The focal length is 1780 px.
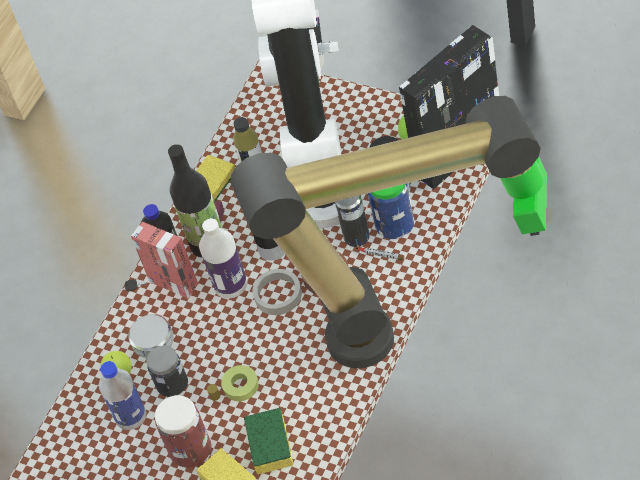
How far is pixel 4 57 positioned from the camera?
473.5cm

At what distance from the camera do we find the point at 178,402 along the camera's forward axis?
10.663 ft

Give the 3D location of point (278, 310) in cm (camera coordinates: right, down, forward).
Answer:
(-8.1, 13.8, 348.4)

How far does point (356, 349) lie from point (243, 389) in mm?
228

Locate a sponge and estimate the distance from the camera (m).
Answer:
[268, 441], 3.288 m

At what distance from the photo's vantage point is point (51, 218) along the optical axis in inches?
184.52

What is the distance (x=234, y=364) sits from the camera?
3445mm

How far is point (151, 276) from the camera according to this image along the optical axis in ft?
11.700

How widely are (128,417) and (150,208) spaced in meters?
0.427

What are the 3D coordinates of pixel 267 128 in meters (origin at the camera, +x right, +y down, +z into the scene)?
(-0.112, -0.237, 3.787)

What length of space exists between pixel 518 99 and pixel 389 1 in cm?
52.4

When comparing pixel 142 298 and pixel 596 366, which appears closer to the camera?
pixel 142 298

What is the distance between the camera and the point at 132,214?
15.262 ft

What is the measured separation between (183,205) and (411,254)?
462 mm

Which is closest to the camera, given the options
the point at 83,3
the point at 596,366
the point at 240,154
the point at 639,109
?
the point at 240,154

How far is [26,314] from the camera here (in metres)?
4.513

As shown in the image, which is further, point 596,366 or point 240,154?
point 596,366

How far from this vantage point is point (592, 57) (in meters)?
4.724
